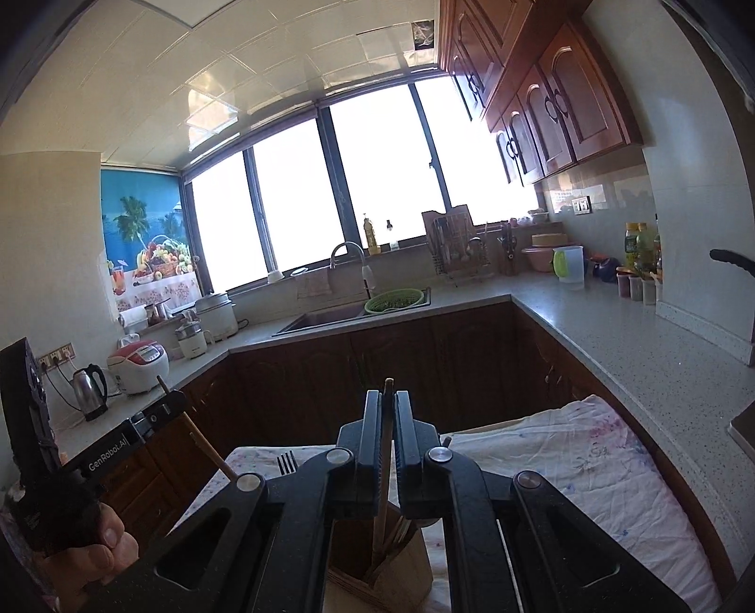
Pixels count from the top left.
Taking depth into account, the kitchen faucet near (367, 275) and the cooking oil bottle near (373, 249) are 202 mm apart.
